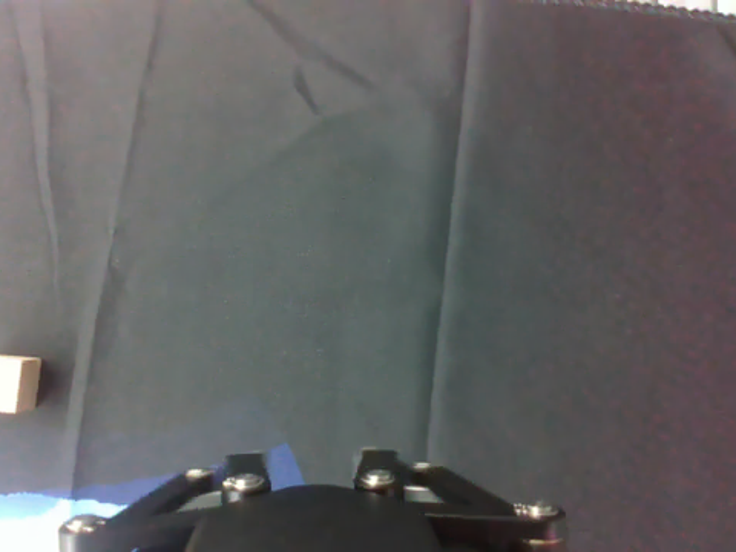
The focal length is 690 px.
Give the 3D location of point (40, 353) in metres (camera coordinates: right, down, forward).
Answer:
(-0.195, 0.046, 0.404)

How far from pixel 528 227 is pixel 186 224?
210 mm

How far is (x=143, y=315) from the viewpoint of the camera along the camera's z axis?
0.410 metres

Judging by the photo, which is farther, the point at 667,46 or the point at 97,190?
the point at 667,46

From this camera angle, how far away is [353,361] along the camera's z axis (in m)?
0.417

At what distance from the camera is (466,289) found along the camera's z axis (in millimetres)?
426

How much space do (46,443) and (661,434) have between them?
36.4cm

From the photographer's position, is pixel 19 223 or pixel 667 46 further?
pixel 667 46

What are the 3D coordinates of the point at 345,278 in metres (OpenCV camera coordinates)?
(-0.014, 0.001, 0.422)

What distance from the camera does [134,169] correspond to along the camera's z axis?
1.372 ft

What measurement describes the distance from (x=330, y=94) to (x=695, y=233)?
0.240 m

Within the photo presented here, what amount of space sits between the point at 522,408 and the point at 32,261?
307 millimetres

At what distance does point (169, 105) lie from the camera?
0.424 meters

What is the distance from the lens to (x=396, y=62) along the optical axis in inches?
17.21

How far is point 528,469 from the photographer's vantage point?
419 millimetres

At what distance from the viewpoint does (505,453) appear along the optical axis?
0.419 metres

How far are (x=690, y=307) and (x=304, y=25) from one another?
29.4 cm

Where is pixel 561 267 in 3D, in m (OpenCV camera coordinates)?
(0.118, -0.005, 0.432)

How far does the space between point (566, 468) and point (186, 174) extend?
0.948 feet

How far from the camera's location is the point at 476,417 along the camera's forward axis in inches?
16.51

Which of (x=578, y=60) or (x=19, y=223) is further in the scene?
(x=578, y=60)
